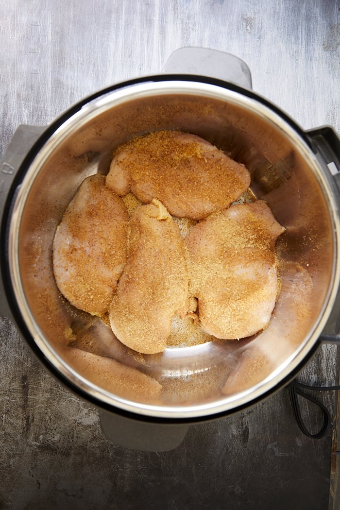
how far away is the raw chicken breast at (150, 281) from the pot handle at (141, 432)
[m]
0.137 metres
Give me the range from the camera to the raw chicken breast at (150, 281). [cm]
48.2 centimetres
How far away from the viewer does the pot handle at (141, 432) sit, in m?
0.442 metres
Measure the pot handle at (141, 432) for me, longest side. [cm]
7.3 centimetres
